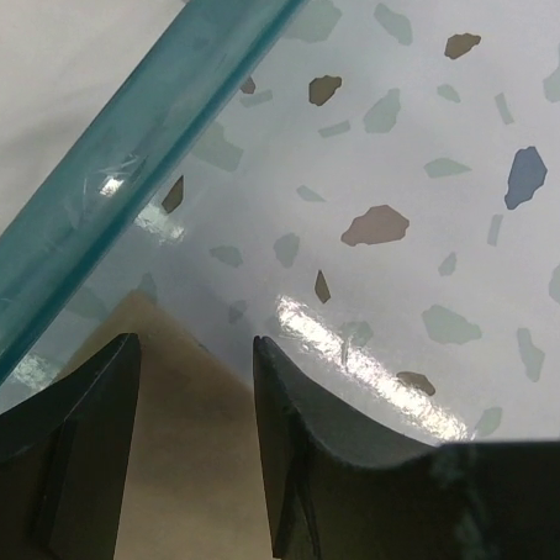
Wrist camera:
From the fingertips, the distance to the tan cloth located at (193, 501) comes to 5.5 cm.
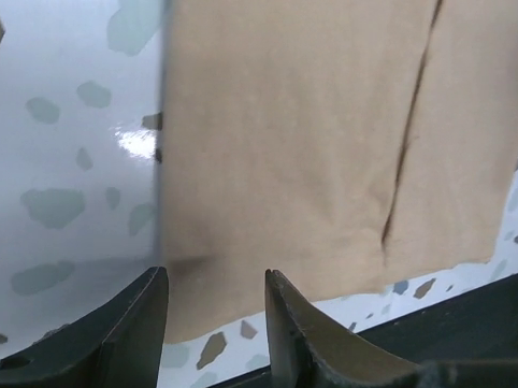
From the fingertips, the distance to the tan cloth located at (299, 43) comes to 9.7 cm.
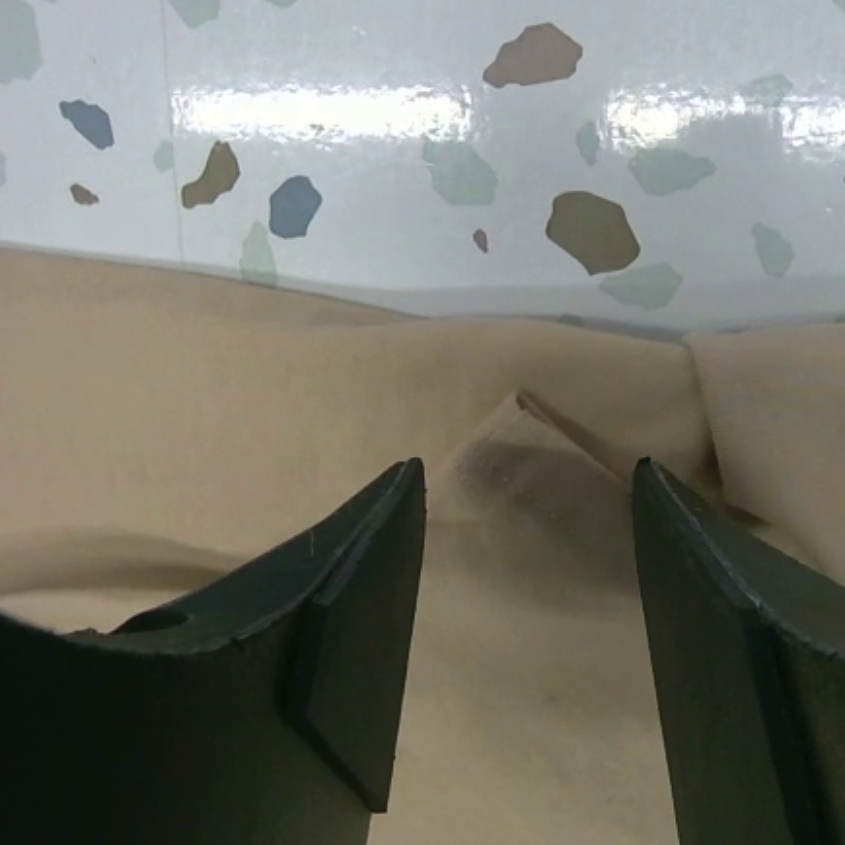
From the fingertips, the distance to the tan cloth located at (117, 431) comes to 12.5 cm.
